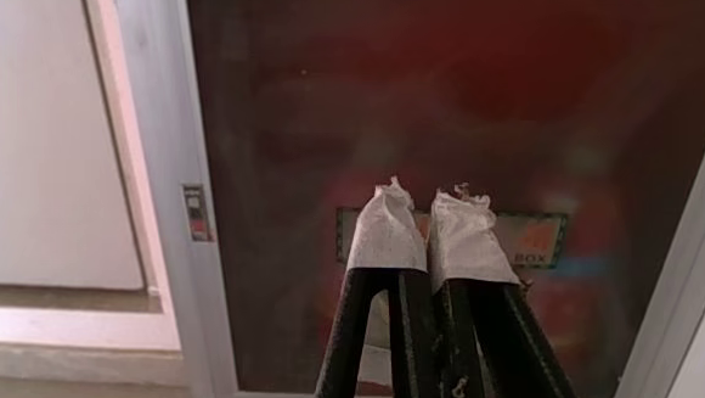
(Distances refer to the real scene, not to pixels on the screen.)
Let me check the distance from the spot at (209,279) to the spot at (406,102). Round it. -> 36 cm
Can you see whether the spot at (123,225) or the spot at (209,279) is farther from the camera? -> the spot at (123,225)
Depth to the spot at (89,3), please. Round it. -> 102 cm
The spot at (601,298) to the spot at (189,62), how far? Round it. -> 59 cm
